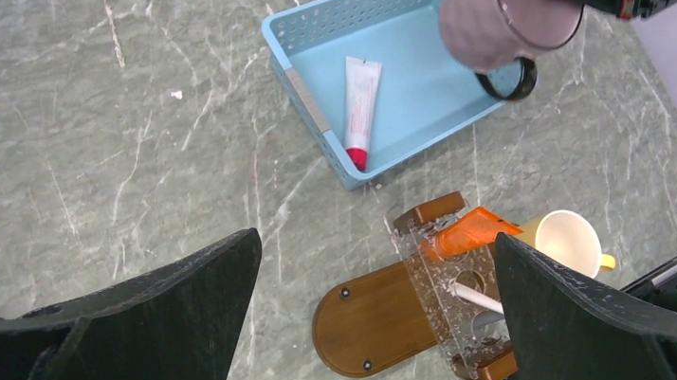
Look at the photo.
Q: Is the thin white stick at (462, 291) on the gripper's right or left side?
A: Right.
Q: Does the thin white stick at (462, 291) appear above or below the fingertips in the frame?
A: Below.
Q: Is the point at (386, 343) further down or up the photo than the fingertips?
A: Down.
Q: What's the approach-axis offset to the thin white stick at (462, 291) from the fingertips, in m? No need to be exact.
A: 0.11 meters.
